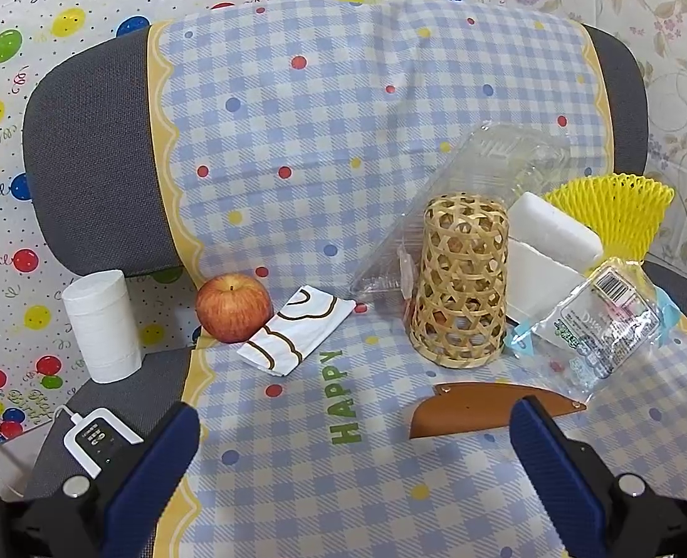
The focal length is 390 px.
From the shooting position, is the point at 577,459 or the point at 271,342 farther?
the point at 271,342

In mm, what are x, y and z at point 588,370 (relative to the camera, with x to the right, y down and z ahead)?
(202, 73, 267)

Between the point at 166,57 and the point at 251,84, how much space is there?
10.2cm

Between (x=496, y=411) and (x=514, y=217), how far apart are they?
18.4cm

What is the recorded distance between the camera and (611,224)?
13.28 inches

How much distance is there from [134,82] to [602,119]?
0.582 meters

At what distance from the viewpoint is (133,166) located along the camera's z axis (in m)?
0.344

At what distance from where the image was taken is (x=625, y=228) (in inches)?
13.27

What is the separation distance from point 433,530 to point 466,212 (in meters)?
0.227

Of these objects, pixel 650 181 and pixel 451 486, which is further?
pixel 650 181

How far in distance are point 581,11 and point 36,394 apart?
3.941ft

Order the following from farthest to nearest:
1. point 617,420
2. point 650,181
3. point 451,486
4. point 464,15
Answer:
point 464,15
point 650,181
point 617,420
point 451,486

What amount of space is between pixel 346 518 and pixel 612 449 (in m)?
0.209

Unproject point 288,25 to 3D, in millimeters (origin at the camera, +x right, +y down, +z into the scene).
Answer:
(-57, -261, 333)

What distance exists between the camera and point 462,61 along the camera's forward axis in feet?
1.235

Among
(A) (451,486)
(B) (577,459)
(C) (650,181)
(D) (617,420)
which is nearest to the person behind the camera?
(B) (577,459)

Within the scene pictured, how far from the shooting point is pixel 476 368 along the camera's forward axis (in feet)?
1.069

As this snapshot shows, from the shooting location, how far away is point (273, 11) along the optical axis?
33.0 centimetres

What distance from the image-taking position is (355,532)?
21.0 centimetres

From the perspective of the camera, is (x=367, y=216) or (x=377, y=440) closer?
(x=377, y=440)

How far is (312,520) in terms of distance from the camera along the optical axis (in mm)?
222

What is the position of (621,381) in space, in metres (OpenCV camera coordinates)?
(0.261, 0.093, 0.285)

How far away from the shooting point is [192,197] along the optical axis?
14.43 inches
